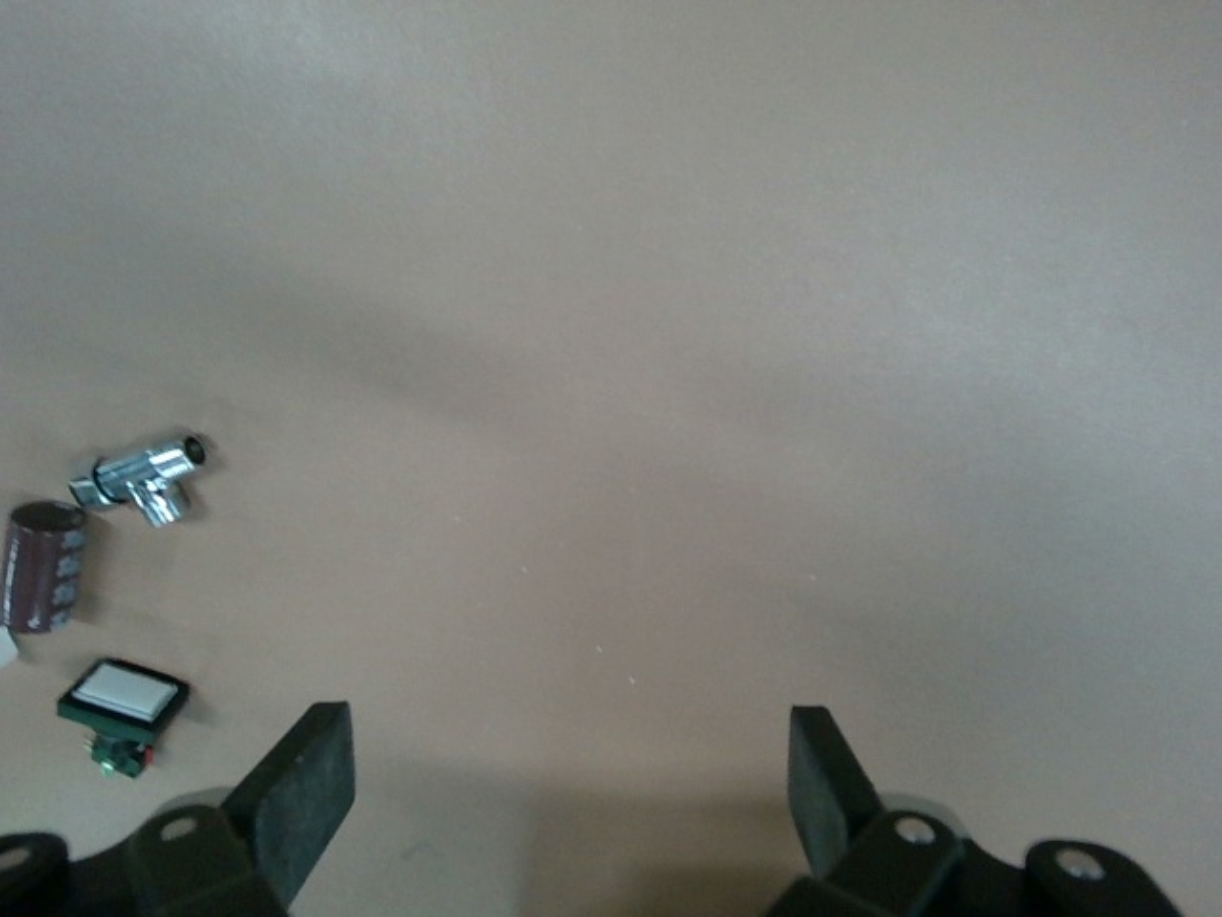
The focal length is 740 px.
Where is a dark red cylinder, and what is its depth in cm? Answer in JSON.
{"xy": [41, 566], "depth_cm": 35.6}
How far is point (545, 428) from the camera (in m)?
0.354
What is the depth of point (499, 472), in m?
0.361
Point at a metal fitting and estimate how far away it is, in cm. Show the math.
Pixel: (142, 476)
Endpoints: (132, 451), (155, 525)
Span in the image = √((155 - 132)² + (525 - 451)²) = 77 px
True span ≈ 3.7 cm
Depth = focal length · true span / span in the image = 740 · 3.7 / 77 = 35.6 cm
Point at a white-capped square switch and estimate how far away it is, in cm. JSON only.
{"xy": [123, 700], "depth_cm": 37.8}
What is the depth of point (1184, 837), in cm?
42.6
